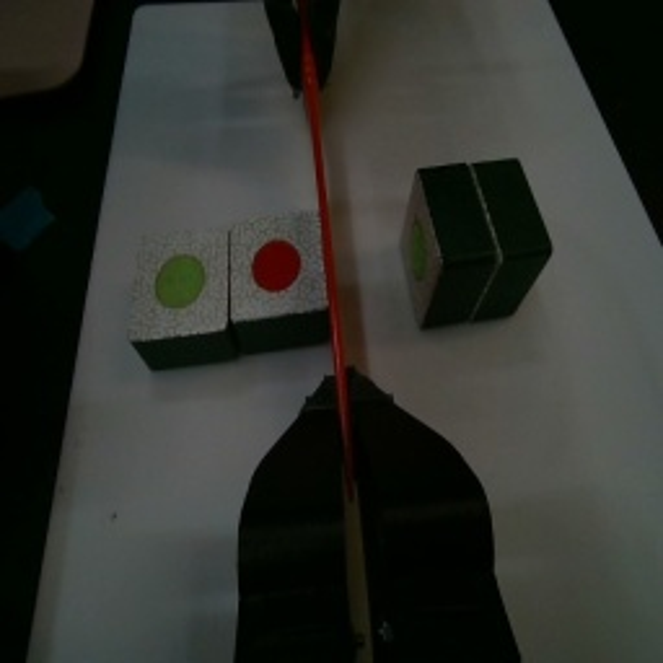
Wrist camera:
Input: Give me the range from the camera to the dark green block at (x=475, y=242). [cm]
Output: I'd estimate 14 cm.
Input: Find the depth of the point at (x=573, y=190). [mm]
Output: Its depth is about 206 mm.
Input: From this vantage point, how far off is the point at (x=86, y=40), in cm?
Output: Close to 25 cm.
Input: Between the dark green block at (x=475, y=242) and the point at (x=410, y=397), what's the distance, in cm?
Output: That's roughly 5 cm.
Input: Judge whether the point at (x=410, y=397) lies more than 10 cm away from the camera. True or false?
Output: true
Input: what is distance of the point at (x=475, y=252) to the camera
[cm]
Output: Roughly 14 cm.
